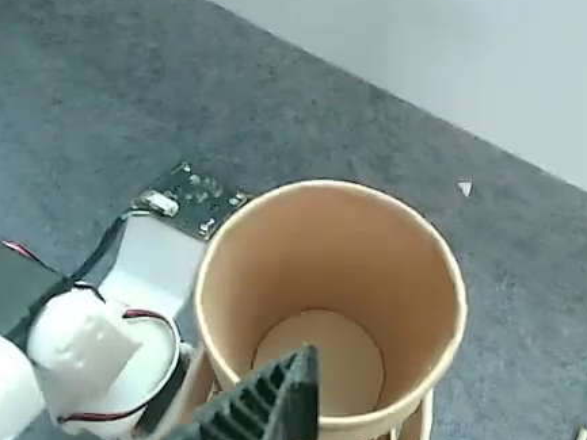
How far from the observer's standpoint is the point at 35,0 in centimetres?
47.7

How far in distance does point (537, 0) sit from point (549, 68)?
4.5 centimetres

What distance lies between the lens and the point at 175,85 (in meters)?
0.441

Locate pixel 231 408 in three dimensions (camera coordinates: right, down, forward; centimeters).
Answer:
(-1.0, 3.1, 10.2)

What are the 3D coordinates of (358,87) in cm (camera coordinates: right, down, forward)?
(4.8, -9.7, 44.8)

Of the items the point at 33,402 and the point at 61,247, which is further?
the point at 61,247

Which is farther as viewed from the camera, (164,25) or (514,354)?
(164,25)

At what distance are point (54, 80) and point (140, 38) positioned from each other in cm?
6.7

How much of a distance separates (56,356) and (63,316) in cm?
1.1

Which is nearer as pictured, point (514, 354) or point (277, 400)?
point (277, 400)

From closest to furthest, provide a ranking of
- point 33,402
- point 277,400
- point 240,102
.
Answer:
1. point 277,400
2. point 33,402
3. point 240,102

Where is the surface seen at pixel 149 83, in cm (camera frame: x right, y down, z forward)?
(-9.8, -9.4, 44.1)

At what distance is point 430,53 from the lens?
16.38 inches

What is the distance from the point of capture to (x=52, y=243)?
0.376 m

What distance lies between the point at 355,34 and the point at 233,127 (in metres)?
0.112

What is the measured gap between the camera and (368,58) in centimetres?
45.0

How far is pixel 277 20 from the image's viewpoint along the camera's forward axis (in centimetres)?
47.7

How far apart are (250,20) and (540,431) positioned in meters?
0.352

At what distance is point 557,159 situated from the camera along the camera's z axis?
413mm

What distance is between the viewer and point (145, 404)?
216mm

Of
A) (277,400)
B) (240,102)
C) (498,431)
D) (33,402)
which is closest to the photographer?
(277,400)

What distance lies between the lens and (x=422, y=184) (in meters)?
0.408

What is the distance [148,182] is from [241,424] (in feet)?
1.035
